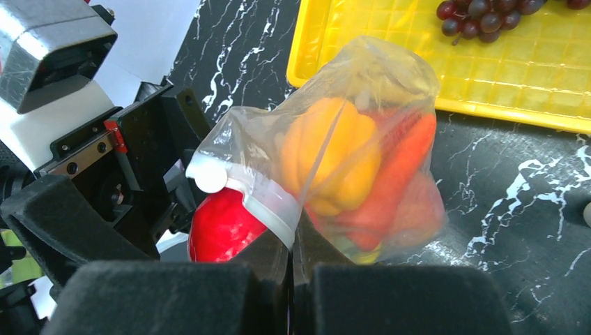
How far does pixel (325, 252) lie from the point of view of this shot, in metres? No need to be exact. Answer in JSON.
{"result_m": 0.09}
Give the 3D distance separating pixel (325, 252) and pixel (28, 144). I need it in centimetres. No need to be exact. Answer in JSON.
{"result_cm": 15}
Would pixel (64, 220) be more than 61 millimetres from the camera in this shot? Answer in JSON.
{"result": true}
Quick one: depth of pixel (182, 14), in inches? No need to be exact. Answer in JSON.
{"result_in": 22}
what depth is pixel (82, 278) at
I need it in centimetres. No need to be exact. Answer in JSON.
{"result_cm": 3}
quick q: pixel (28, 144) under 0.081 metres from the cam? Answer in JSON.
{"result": false}
